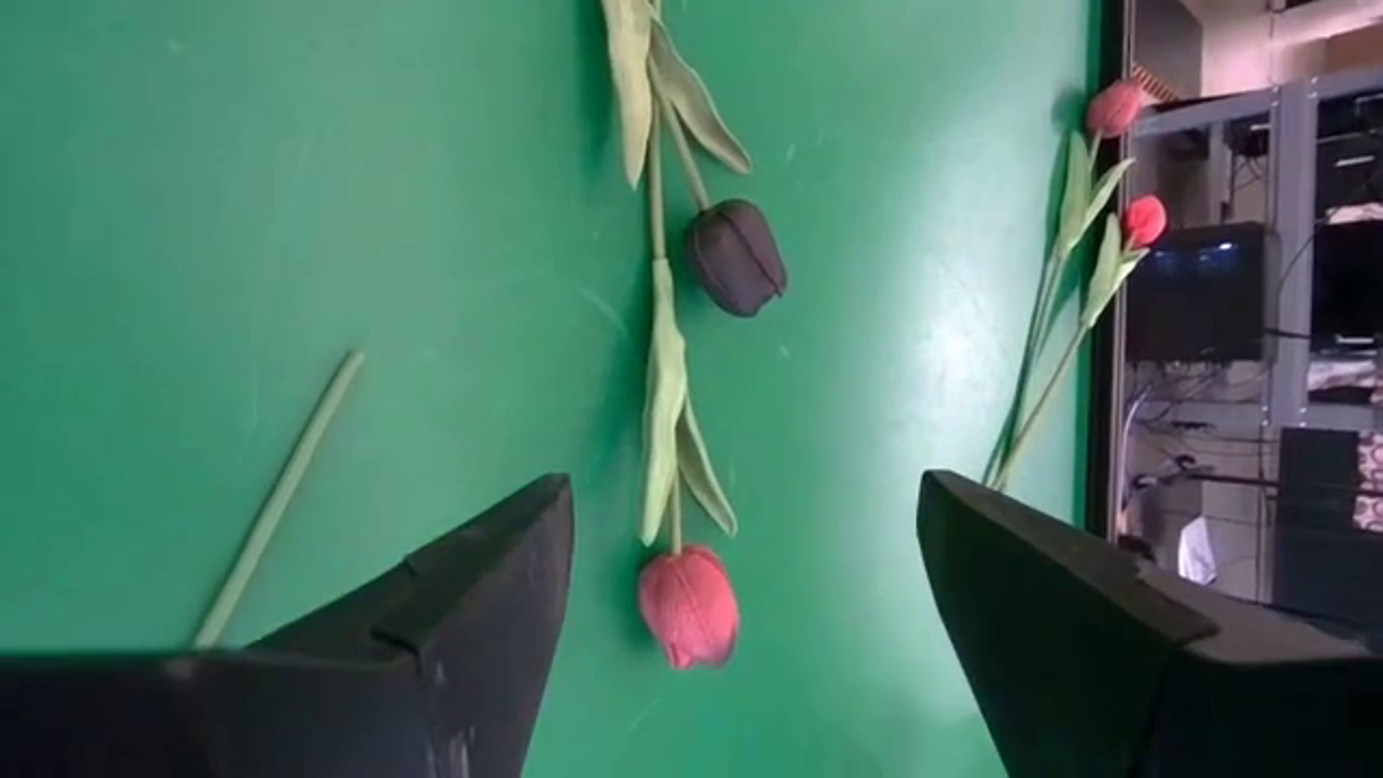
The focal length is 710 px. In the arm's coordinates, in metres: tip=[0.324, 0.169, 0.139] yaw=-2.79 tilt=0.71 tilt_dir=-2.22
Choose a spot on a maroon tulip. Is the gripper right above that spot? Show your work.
Maroon tulip: pixel (688, 606)
Spot straight below the gripper: (448, 436)
Error right in the image ≈ 0.085 m
Error up in the image ≈ -0.067 m
Image right, in the arm's axes = (cos(yaw), sin(yaw)) = (cos(-2.79), sin(-2.79)) = (-0.939, -0.344)
Image up, in the arm's axes = (-sin(yaw), cos(yaw)) = (0.344, -0.939)
Move = error right × image right + error up × image up = 0.085 × (-0.939, -0.344) + (-0.067) × (0.344, -0.939) = (-0.103, 0.034) m
Target = tip + move = (0.324, 0.169) + (-0.103, 0.034) = (0.221, 0.203) m
Distance to move = √((-0.103)² + 0.034²) = 0.108 m
Lined up (within 0.02 m)? 0.108 ≥ 0.02, so no
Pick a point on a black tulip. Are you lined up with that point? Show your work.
Black tulip: pixel (735, 258)
Spot straight below the gripper: (448, 436)
Error right in the image ≈ 0.104 m
Error up in the image ≈ 0.067 m
Image right, in the arm's axes = (cos(yaw), sin(yaw)) = (cos(-2.79), sin(-2.79)) = (-0.939, -0.344)
Image up, in the arm's axes = (-sin(yaw), cos(yaw)) = (0.344, -0.939)
Move = error right × image right + error up × image up = 0.104 × (-0.939, -0.344) + 0.067 × (0.344, -0.939) = (-0.075, -0.099) m
Target = tip + move = (0.324, 0.169) + (-0.075, -0.099) = (0.249, 0.070) m
Distance to move = √((-0.075)² + (-0.099)²) = 0.124 m
Lined up (within 0.02 m)? 0.124 ≥ 0.02, so no
